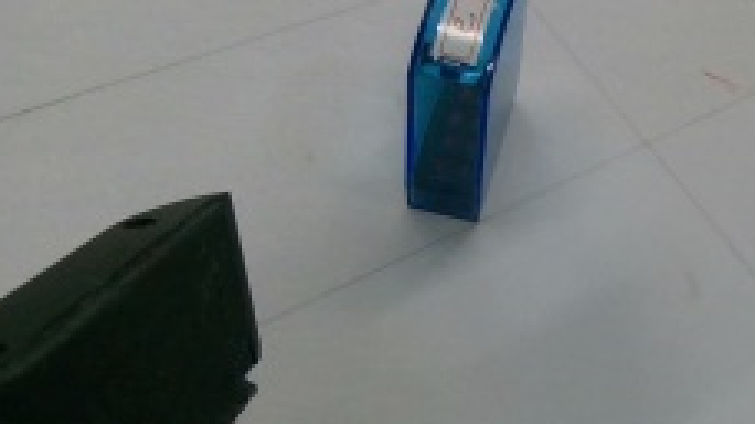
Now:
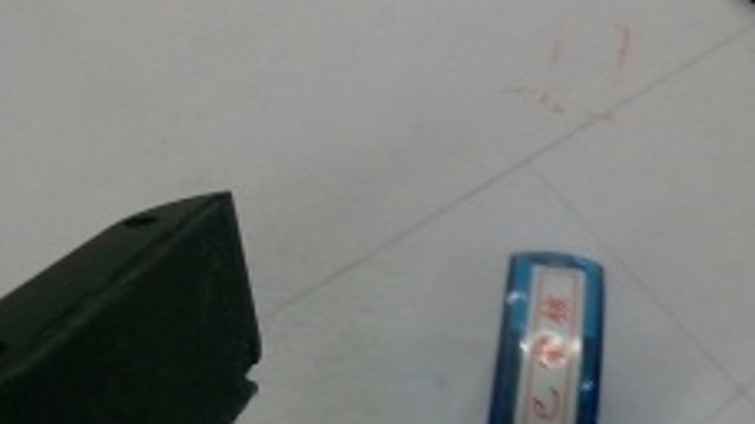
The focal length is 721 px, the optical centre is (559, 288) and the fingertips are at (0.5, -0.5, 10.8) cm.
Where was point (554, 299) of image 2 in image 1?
out of view
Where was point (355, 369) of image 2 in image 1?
[329, 82]
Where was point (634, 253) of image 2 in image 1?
[575, 39]
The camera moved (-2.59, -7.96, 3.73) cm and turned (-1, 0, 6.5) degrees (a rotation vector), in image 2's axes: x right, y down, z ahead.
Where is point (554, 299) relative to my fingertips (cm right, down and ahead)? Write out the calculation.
In image 1: out of view, so can't triangulate
Depth by eye ≈ 13.3 cm
Right of the camera = (x − centre x) × depth ÷ focal length = (554 − 559) × 13.3 ÷ 721 = -0.1 cm
Down from the camera = (y − centre y) × depth ÷ focal length = (299 − 288) × 13.3 ÷ 721 = 0.2 cm
From the fingertips = (right, down, depth) − fingertips = (-0.1, 0.2, 13.3) − (0.5, -0.5, 10.8) = (-0.6, 0.7, 2.5) cm
If I closed now, would that point be between the fingertips? no
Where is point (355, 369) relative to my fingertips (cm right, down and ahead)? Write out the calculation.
In image 1: (329, 82)
Lens distortion: small
Corrected for the turn = (329, 82) rotated by (1, 0, -6.5) degrees = (305, 96)
Disparity in y = 96 − 369 = -273 px
Pixels from centre = 96 − 288 = -192 px
Depth = (focal length × move down − pixels from centre × move ahead) ÷ disparity = (721 × (-7.96) − (-192) × 3.73) ÷ (-273) = (-5739.16 − (-716.16)) ÷ (-273) = -5023 ÷ (-273) = 18.4 cm
Right of the camera = (x − centre x) × depth ÷ focal length = (355 − 559) × 18.4 ÷ 721 = -5.2 cm
Down from the camera = (y − centre y) × depth ÷ focal length = (369 − 288) × 18.4 ÷ 721 = 2.1 cm
From the fingertips = (right, down, depth) − fingertips = (-5.2, 2.1, 18.4) − (0.5, -0.5, 10.8) = (-5.7, 2.6, 7.6) cm
If I closed now, would that point be between the fingertips? no
